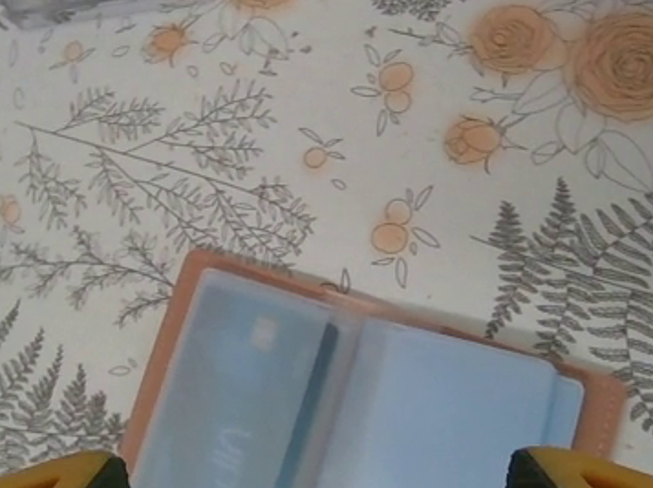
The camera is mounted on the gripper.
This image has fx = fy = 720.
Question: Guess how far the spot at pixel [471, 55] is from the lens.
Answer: Looking through the camera, the spot at pixel [471, 55] is about 25.9cm away.

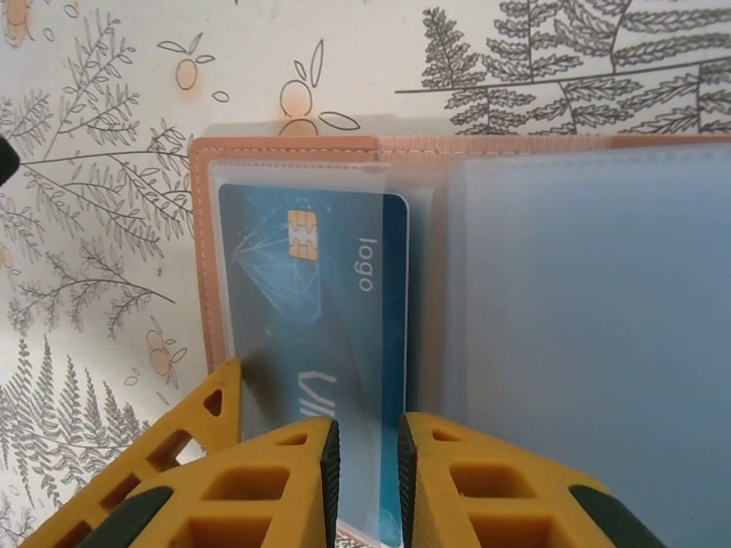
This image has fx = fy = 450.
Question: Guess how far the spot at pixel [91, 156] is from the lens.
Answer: Looking through the camera, the spot at pixel [91, 156] is about 15.4cm away.

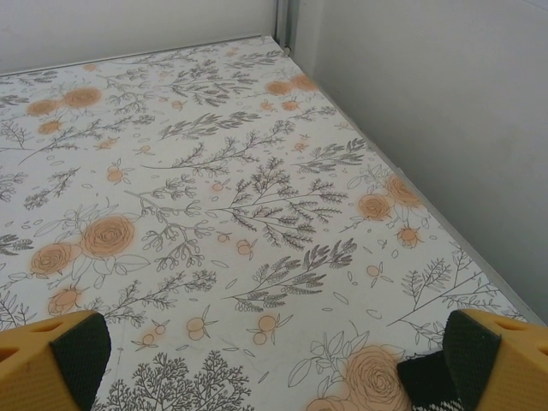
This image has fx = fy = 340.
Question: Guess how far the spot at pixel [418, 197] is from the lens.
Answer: Looking through the camera, the spot at pixel [418, 197] is about 31.0cm away.

